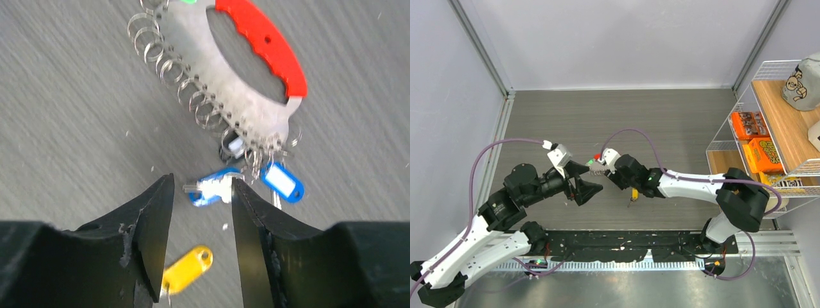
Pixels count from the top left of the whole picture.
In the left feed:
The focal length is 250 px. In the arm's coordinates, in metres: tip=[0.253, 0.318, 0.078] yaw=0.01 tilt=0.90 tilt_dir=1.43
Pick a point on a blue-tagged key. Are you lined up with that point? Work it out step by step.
Blue-tagged key: at (209, 187)
Where the gripper would land if lowered straight down: (188, 176)
Error right in the image ~ 0.018 m
Error up in the image ~ -0.010 m
Image right, in the arm's axes = (cos(yaw), sin(yaw)) = (cos(0.01), sin(0.01)) = (1.000, 0.010)
Image up, in the arm's axes = (-sin(yaw), cos(yaw)) = (-0.010, 1.000)
Move = error right * image right + error up * image up = 0.018 * (1.000, 0.010) + (-0.010) * (-0.010, 1.000) = (0.018, -0.010) m
Target = tip + move = (0.253, 0.318) + (0.018, -0.010) = (0.271, 0.308) m
Length of the move = sqrt(0.018**2 + (-0.010)**2) = 0.021 m
Lined up (within 0.02 m)? 0.021 >= 0.02, so no
